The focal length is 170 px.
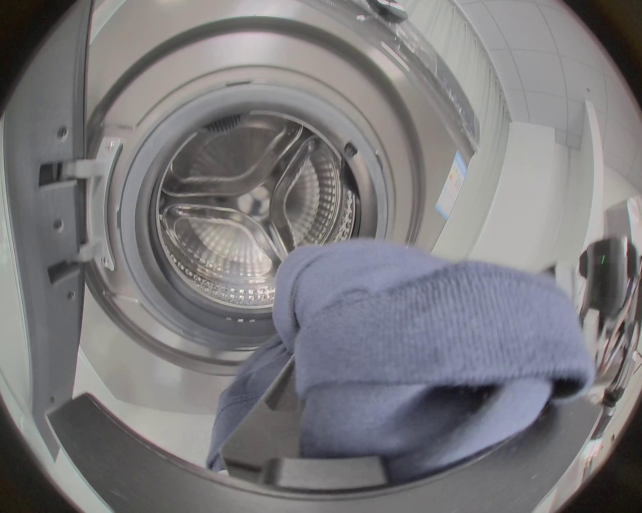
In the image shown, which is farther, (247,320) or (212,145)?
(212,145)

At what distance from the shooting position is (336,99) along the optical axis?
138 mm

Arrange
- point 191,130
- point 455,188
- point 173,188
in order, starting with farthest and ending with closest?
1. point 173,188
2. point 455,188
3. point 191,130

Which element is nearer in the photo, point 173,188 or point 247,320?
point 247,320

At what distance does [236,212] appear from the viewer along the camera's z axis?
407 mm

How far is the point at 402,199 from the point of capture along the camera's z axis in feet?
0.740

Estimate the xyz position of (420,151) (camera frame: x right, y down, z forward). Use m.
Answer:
(0.137, -0.143, 0.194)

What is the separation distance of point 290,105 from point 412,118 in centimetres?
15.5

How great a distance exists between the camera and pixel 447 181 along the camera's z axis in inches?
9.42

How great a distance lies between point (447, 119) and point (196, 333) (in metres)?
0.469

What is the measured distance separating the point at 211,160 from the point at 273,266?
0.333m

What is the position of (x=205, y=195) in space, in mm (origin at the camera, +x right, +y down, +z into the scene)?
(-278, -146, 359)

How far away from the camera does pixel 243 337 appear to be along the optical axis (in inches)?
8.72

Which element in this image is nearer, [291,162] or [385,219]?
[385,219]

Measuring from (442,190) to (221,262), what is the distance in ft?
1.687

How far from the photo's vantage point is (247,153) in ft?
1.166

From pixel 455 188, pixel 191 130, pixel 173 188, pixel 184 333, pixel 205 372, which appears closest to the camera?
pixel 191 130

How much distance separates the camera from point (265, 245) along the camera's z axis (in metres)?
0.474

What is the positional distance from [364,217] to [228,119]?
8.28 inches

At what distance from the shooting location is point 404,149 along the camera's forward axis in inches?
7.46

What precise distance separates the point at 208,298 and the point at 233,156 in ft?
1.050

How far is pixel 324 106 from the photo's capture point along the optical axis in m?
0.133

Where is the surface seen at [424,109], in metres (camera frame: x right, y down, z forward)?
(0.137, -0.195, 0.164)
